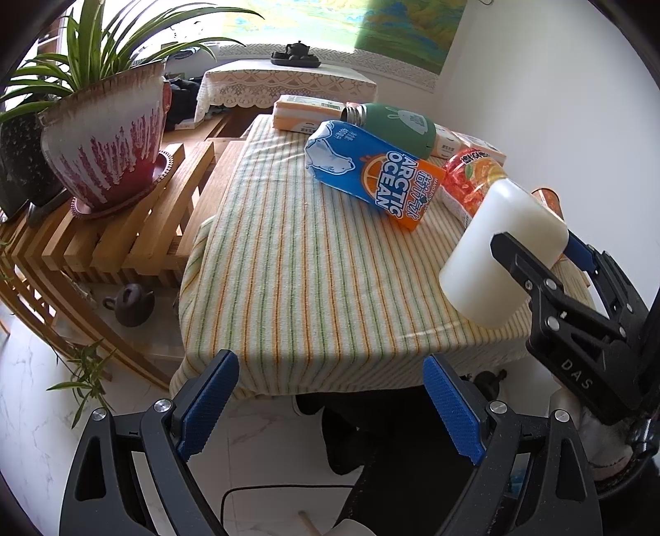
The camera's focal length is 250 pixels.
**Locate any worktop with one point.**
314,264

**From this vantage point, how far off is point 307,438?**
28.3 in

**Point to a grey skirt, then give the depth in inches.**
not in view

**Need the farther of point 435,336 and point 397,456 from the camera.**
point 397,456

